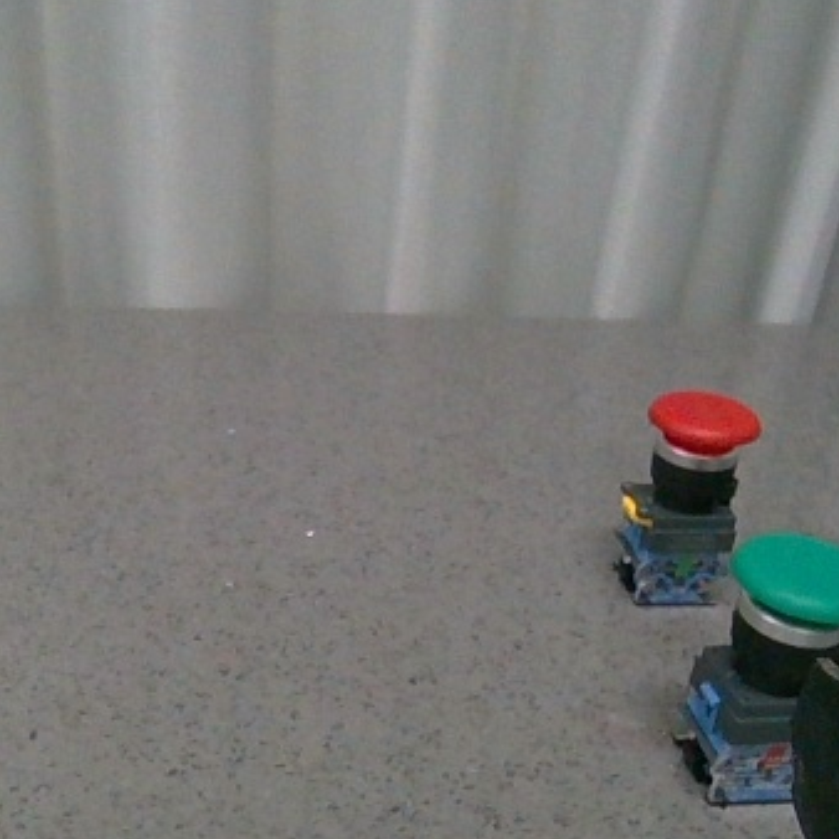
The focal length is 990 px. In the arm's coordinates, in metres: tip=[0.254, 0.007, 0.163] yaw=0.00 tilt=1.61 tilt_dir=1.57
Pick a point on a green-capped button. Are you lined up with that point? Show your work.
Green-capped button: pixel (803, 584)
Where the gripper would land, going straight down: below the picture
Offset right in the picture ≈ 0.133 m
Offset up in the picture ≈ 0.141 m
Picture right, in the arm's axes = (cos(yaw), sin(yaw)) = (cos(0.00), sin(0.00)) = (1.000, 0.000)
Picture up, in the arm's axes = (-sin(yaw), cos(yaw)) = (0.000, 1.000)
Move = offset right × picture right + offset up × picture up = 0.133 × (1.000, 0.000) + 0.141 × (0.000, 1.000) = (0.133, 0.141) m
Goal = tip + move = (0.254, 0.007) + (0.133, 0.141) = (0.387, 0.148) m
Length of the move = √(0.133² + 0.141²) = 0.194 m
Lined up (within 0.02 m)? 0.194 ≥ 0.02, so no
